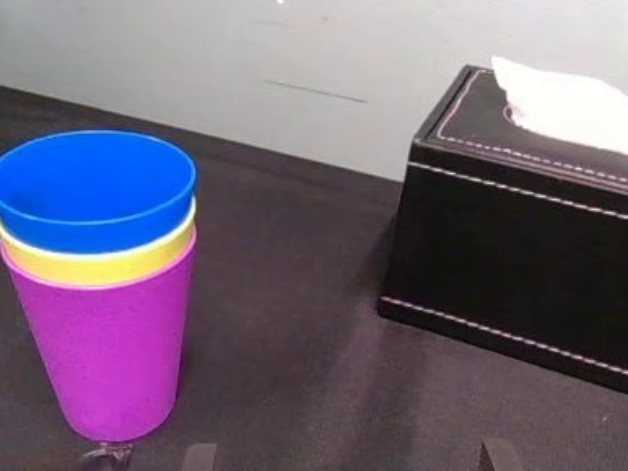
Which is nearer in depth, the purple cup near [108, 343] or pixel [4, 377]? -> purple cup near [108, 343]
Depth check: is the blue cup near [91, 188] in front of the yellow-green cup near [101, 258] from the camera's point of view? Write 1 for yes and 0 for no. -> 0
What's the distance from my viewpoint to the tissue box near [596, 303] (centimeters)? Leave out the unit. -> 27.4
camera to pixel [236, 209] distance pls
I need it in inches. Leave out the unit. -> 15.7
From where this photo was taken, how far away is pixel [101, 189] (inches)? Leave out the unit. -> 9.3
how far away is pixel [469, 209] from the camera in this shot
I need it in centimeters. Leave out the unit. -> 27.5
